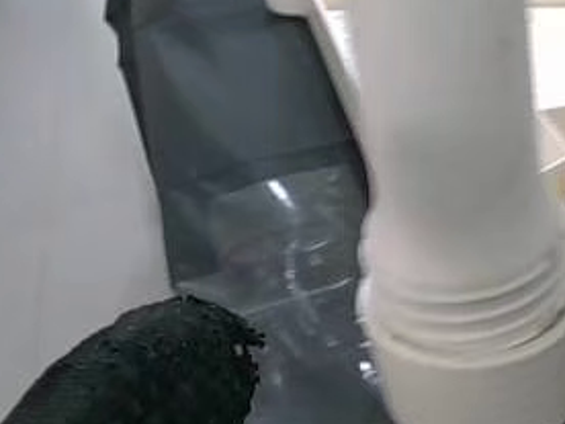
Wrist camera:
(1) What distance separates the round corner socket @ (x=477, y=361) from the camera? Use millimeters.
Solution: That's 184 millimeters.
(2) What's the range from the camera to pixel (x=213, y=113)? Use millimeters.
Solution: I'd estimate 401 millimeters.
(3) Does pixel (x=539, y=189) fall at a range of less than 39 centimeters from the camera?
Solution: Yep
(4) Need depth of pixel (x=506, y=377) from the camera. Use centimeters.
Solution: Looks like 18.5 centimeters.
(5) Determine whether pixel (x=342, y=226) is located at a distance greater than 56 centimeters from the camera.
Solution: Nope
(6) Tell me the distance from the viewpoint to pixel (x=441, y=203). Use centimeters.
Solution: Pixel (x=441, y=203) sits about 17.0 centimeters away.
